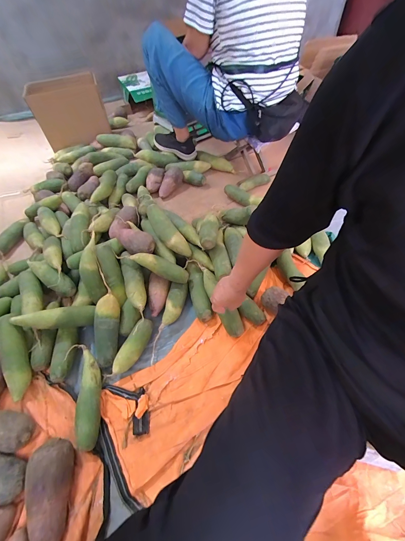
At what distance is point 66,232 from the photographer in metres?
0.871

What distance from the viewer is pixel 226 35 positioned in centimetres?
79.5

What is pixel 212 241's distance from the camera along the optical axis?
72.8 cm

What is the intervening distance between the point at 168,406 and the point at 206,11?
114.8 cm

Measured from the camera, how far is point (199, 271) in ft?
2.637

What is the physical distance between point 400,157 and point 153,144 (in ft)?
4.633

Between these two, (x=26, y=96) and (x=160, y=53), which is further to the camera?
(x=26, y=96)

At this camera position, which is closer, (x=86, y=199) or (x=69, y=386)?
(x=69, y=386)

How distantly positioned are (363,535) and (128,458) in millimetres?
464

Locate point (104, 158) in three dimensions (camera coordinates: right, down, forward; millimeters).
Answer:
(-485, -553, 1234)

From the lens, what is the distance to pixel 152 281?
78.8 cm

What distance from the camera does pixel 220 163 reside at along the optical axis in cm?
122.7

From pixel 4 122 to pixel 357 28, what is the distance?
257.7 cm

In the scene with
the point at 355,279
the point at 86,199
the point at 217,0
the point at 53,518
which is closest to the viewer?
the point at 355,279

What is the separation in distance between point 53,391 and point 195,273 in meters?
0.492

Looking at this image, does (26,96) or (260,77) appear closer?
(260,77)

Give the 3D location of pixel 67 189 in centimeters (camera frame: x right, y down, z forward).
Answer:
(-62.9, -37.8, 116.1)

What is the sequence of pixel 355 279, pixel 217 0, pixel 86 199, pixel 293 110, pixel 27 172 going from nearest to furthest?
1. pixel 355 279
2. pixel 217 0
3. pixel 293 110
4. pixel 86 199
5. pixel 27 172

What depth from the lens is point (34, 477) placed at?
0.484 metres

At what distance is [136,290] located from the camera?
28.05 inches

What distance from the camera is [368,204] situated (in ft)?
0.644

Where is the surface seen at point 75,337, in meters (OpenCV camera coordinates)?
(-0.361, 0.190, 0.712)

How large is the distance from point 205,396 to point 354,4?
2.779 metres
